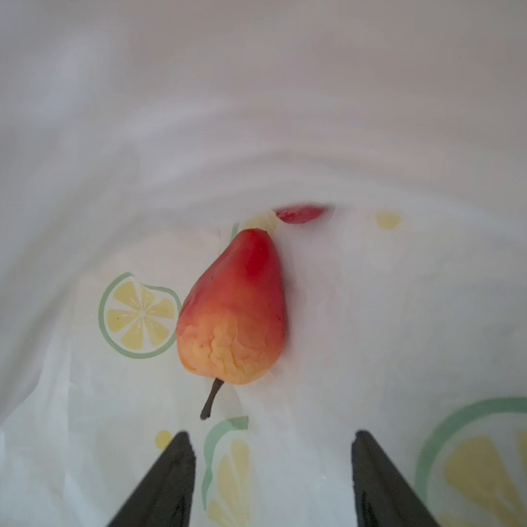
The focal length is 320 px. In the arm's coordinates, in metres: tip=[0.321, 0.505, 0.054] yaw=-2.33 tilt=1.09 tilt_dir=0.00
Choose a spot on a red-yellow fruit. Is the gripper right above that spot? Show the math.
Red-yellow fruit: pixel (231, 316)
Going straight down, the gripper lands at: (359, 433)
Error right in the image ≈ -0.038 m
Error up in the image ≈ 0.041 m
Image right, in the arm's axes = (cos(yaw), sin(yaw)) = (cos(-2.33), sin(-2.33)) = (-0.688, -0.725)
Image up, in the arm's axes = (-sin(yaw), cos(yaw)) = (0.725, -0.688)
Move = error right · image right + error up · image up = -0.038 · (-0.688, -0.725) + 0.041 · (0.725, -0.688) = (0.056, -0.001) m
Target = tip + move = (0.321, 0.505) + (0.056, -0.001) = (0.377, 0.504) m
Length of the move = √(0.056² + (-0.001)²) = 0.056 m
Lined up (within 0.02 m)? 0.056 ≥ 0.02, so no
